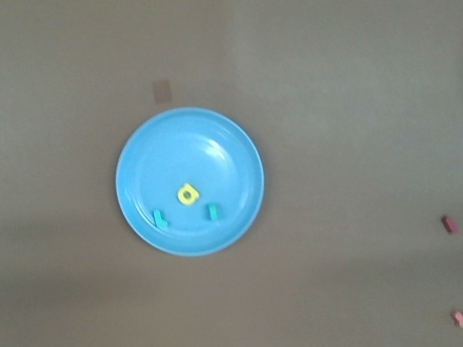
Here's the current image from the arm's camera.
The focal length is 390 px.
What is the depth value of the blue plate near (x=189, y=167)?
Looks like 0.535 meters.

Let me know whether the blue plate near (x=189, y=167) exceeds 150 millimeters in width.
yes

